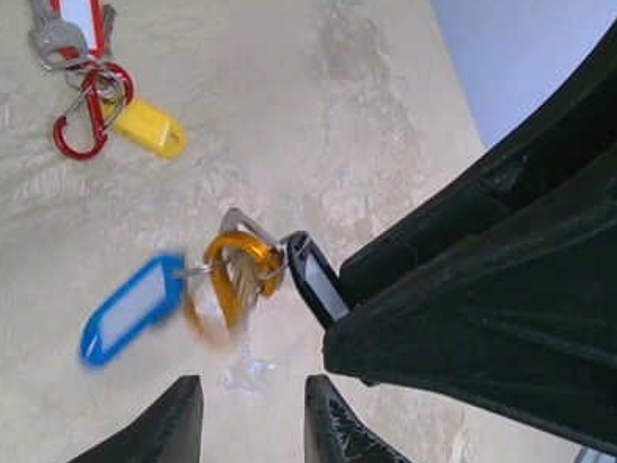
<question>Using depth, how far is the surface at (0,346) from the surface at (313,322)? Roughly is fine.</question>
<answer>7 inches</answer>
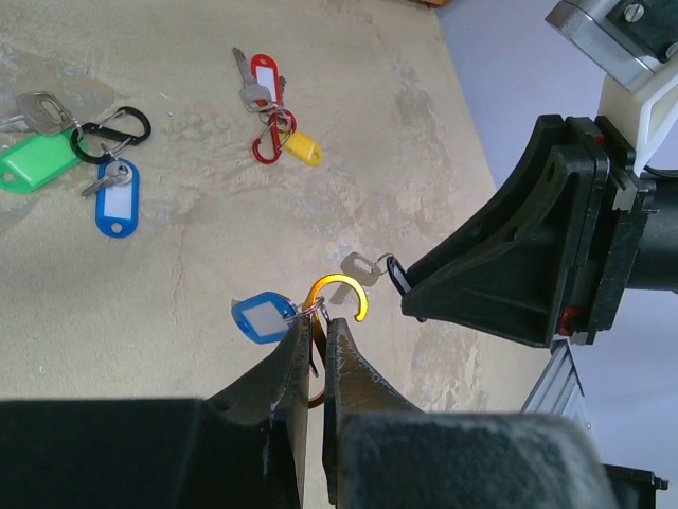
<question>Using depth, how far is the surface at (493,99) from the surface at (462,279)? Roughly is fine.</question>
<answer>19 inches</answer>
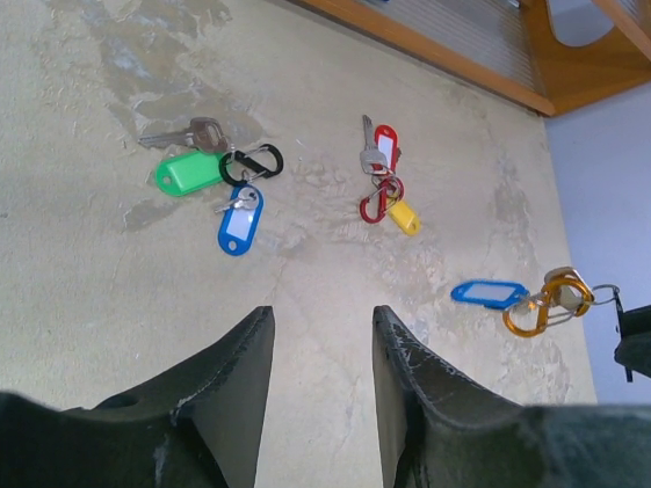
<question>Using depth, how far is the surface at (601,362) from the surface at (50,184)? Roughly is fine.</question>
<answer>26 inches</answer>
